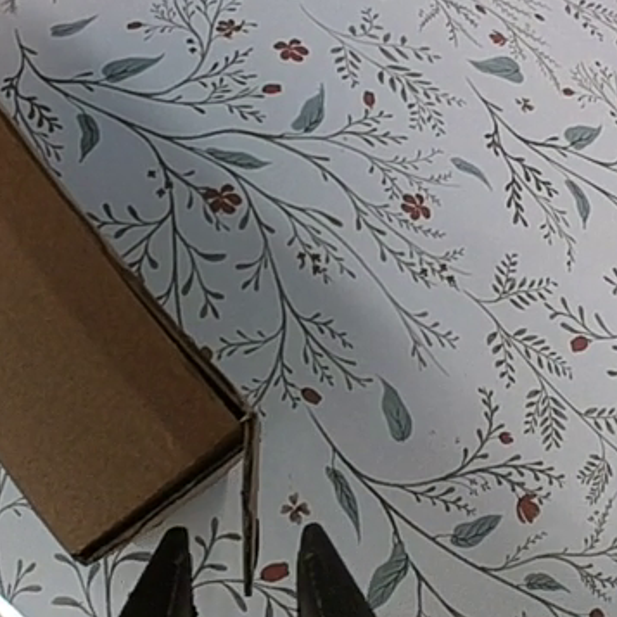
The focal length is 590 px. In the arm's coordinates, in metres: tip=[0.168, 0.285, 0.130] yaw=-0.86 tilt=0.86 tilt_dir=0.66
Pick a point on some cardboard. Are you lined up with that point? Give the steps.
Cardboard: at (99, 405)
Where the gripper would land if lowered straight down: (225, 522)
Gap right in the picture ≈ -0.029 m
Gap up in the picture ≈ 0.030 m
Picture right, in the arm's axes = (cos(yaw), sin(yaw)) = (cos(-0.86), sin(-0.86)) = (0.652, -0.758)
Picture up, in the arm's axes = (-sin(yaw), cos(yaw)) = (0.758, 0.652)
Move = gap right × picture right + gap up × picture up = -0.029 × (0.652, -0.758) + 0.030 × (0.758, 0.652) = (0.004, 0.042) m
Goal = tip + move = (0.168, 0.285) + (0.004, 0.042) = (0.172, 0.327) m
Length of the move = √(0.004² + 0.042²) = 0.042 m
Lined up (within 0.02 m)? 0.042 ≥ 0.02, so no
